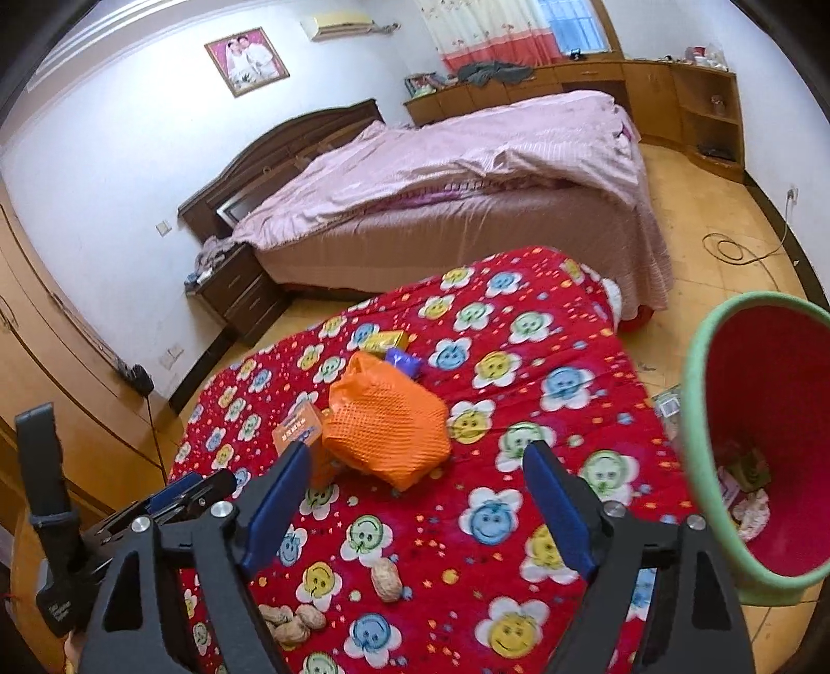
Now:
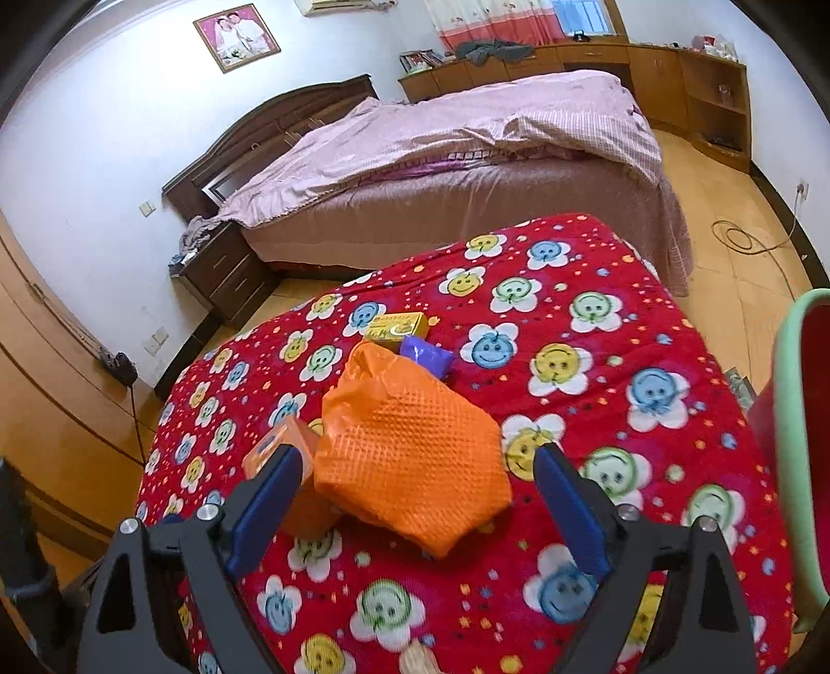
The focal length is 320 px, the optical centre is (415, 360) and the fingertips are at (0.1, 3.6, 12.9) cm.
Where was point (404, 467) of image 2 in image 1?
[379, 428]
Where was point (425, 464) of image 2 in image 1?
[393, 426]
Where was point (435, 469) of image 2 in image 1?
[400, 430]
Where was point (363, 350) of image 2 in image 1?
[358, 357]
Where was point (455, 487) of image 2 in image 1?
[411, 441]
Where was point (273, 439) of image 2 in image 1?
[295, 416]
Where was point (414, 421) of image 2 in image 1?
[387, 400]
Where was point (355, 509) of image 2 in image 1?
[347, 458]
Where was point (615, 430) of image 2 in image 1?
[531, 410]
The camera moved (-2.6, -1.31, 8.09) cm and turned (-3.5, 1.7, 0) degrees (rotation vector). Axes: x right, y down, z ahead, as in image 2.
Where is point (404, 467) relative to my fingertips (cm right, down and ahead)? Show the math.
Same point in image 1: (379, 428)
Lens distortion: small
With the camera's turn undone = (379, 428) rotated by (3.5, -1.7, 0) degrees = (370, 408)
Disparity in y = 408 - 467 = -59 px
Pixels from centre = 408 - 360 = 48 px
Depth = (focal length * move down - pixels from centre * move ahead) / disparity = (320 * (-1.31) - 48 * 8.09) / (-59) = (-419.2 - 388.32) / (-59) = -807.52 / (-59) = 13.7 cm
Right of the camera ≈ -0.5 cm
Down from the camera ≈ 4.8 cm
Offset = (right, down, depth) - fingertips = (-0.5, 4.8, 13.7) - (0.1, 3.6, 12.9) = (-0.6, 1.2, 0.8) cm
If I closed now, would that point be between the fingertips? maybe
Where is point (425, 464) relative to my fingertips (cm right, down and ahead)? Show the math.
Same point in image 1: (393, 426)
Lens distortion: small
With the camera's turn undone = (393, 426) rotated by (3.5, -1.7, 0) degrees = (384, 406)
Disparity in y = 406 - 464 = -58 px
Pixels from centre = 406 - 360 = 46 px
Depth = (focal length * move down - pixels from centre * move ahead) / disparity = (320 * (-1.31) - 46 * 8.09) / (-58) = (-419.2 - 372.14) / (-58) = -791.34 / (-58) = 13.6 cm
Right of the camera ≈ 0.4 cm
Down from the camera ≈ 4.6 cm
Offset = (right, down, depth) - fingertips = (0.4, 4.6, 13.6) - (0.1, 3.6, 12.9) = (0.3, 1.0, 0.7) cm
If I closed now, would that point be between the fingertips? maybe
